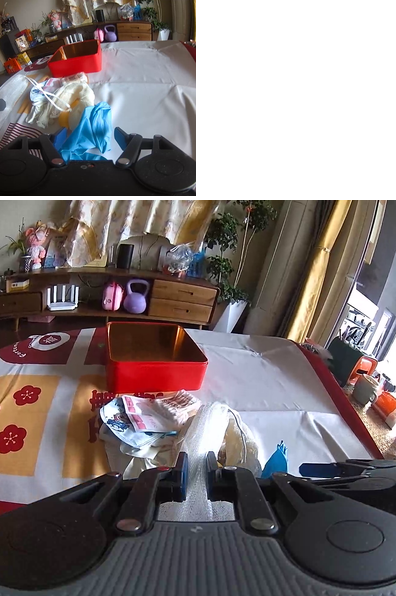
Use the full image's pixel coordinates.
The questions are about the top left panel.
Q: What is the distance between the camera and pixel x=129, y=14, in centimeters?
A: 121.2 cm.
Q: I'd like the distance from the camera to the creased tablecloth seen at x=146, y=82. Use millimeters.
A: 275 mm.
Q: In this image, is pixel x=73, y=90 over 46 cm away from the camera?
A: No.
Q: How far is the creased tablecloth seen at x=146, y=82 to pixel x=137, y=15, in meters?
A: 1.708 m.
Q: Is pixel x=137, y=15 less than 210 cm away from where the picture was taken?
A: Yes.
